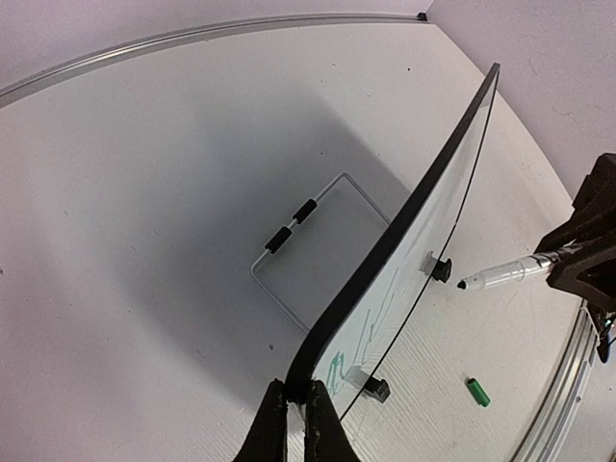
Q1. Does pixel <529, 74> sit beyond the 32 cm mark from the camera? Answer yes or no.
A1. Yes.

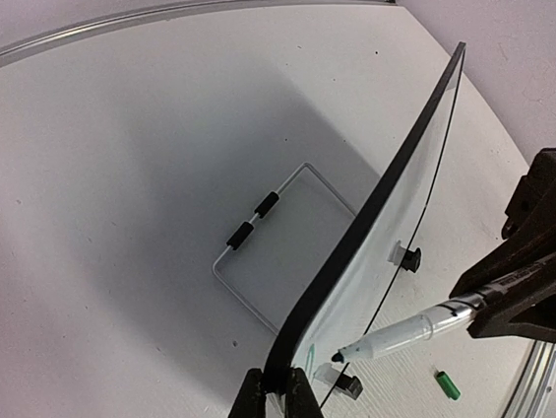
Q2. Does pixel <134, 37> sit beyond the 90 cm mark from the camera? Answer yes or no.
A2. No.

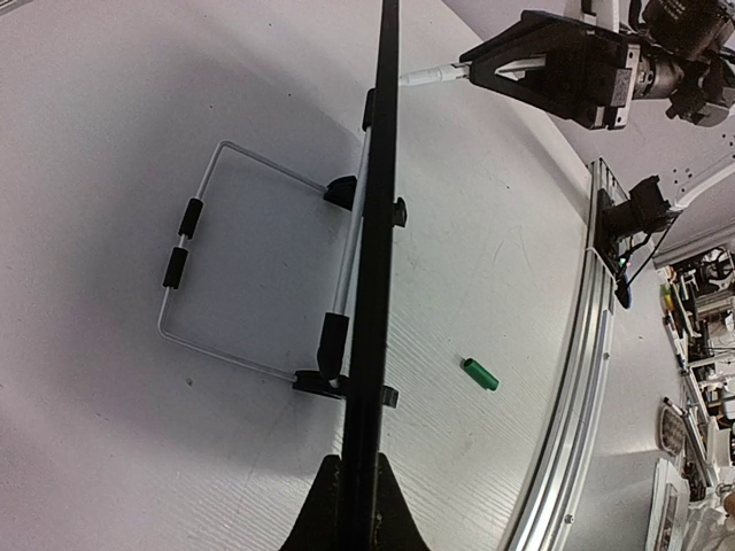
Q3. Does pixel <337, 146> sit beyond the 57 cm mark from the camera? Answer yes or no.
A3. No.

